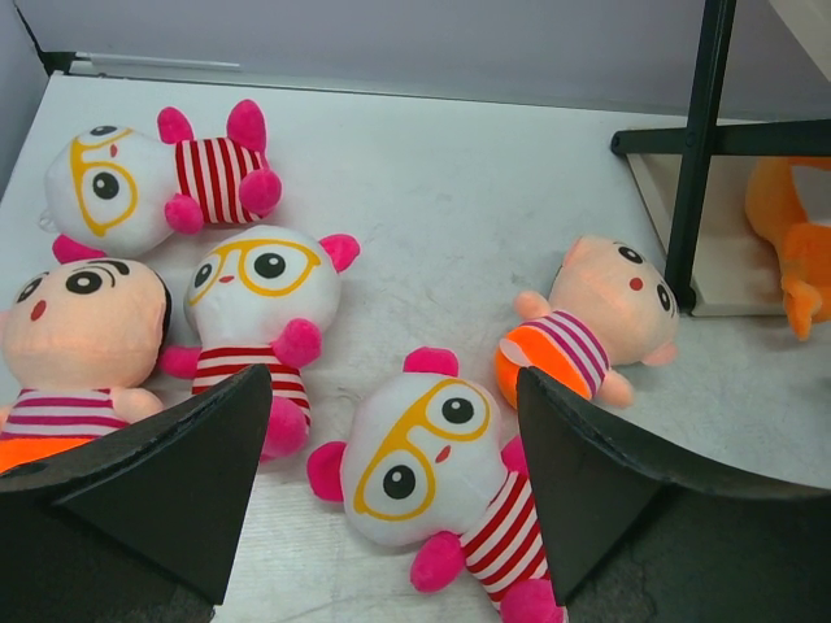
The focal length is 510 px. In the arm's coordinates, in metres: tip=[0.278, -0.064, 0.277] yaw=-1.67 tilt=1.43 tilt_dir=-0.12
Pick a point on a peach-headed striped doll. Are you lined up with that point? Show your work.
Peach-headed striped doll: at (85, 327)
Spot straight below the gripper: (360, 508)
Gap right in the picture ≈ -0.182 m
Gap up in the picture ≈ 0.094 m
Picture right, in the arm's axes = (cos(yaw), sin(yaw)) = (cos(-1.67), sin(-1.67)) = (-0.099, -0.995)
Picture up, in the arm's axes = (-sin(yaw), cos(yaw)) = (0.995, -0.099)
Move = gap right × picture right + gap up × picture up = -0.182 × (-0.099, -0.995) + 0.094 × (0.995, -0.099) = (0.112, 0.172) m
Target = tip + move = (0.278, -0.064) + (0.112, 0.172) = (0.390, 0.108) m
Length of the move = √(0.112² + 0.172²) = 0.205 m
Lined up (within 0.02 m)? 0.205 ≥ 0.02, so no
